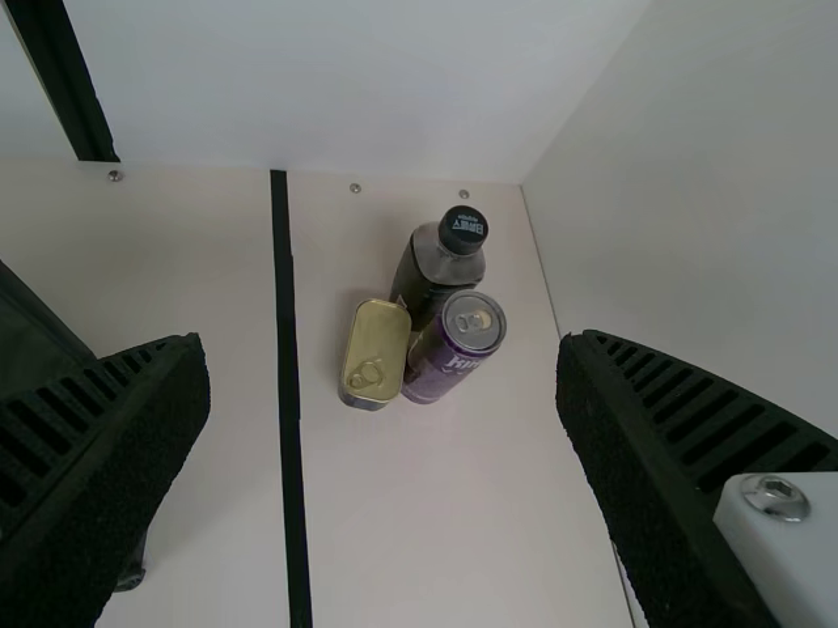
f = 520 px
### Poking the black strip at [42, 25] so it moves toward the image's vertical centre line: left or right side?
left

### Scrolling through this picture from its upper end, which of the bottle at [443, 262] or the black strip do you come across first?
the black strip

